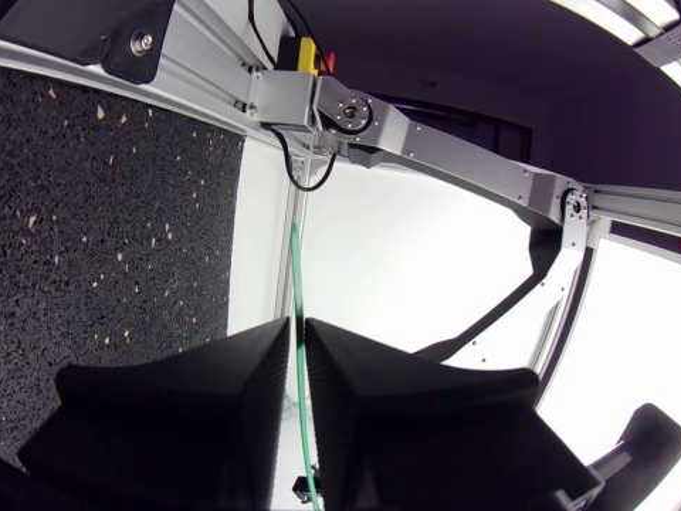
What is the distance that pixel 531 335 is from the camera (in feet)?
2.585

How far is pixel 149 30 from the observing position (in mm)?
107

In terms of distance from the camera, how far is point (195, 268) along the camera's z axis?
28.6 cm

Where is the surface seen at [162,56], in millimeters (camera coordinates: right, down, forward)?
(-100, -115, 139)

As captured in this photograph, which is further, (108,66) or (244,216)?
(244,216)

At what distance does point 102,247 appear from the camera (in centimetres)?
15.2

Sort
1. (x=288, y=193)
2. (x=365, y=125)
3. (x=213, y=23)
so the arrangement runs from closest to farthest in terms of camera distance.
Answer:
(x=213, y=23)
(x=365, y=125)
(x=288, y=193)

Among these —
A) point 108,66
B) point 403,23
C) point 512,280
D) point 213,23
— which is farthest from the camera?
point 403,23

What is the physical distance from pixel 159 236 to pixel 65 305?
0.331ft

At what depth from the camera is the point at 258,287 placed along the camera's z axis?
1.911 ft

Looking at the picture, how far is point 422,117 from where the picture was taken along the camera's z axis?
2543 mm

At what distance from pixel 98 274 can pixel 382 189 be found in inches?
25.79

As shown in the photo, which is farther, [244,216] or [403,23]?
[403,23]

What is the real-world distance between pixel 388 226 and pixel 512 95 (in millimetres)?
2676

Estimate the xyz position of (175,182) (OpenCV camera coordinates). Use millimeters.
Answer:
(-128, -57, 223)

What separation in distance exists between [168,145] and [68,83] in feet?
0.347

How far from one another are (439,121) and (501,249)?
2.165 metres

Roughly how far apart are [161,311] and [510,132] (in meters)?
3.079

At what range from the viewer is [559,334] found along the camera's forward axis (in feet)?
2.405

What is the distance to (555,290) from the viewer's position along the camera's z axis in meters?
0.290

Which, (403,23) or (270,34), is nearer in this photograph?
(270,34)

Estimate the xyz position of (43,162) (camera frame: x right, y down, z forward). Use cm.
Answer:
(-13.4, -4.1, 9.5)

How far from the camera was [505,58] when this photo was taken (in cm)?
182.3
